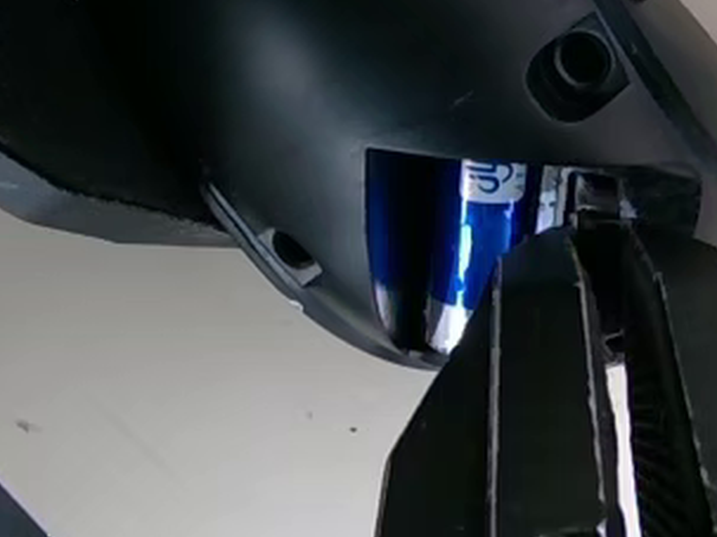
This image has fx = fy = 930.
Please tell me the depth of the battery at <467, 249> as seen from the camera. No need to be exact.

11 cm

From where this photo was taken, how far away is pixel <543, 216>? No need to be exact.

10 cm

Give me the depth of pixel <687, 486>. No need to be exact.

6 cm

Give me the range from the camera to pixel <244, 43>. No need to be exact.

9 cm

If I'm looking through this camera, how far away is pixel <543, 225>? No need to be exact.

10 cm

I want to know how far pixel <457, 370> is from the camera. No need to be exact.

8 cm

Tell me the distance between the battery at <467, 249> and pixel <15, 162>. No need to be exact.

5 cm

